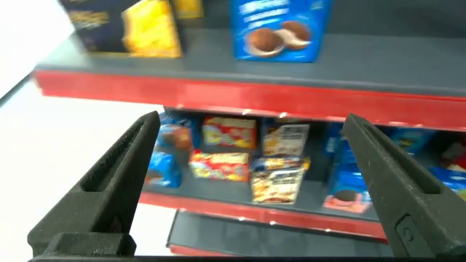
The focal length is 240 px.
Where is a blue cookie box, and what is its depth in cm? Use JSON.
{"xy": [308, 12], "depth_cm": 25.5}
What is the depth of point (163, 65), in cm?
31.8
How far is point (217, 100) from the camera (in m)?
0.305
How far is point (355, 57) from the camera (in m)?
0.303
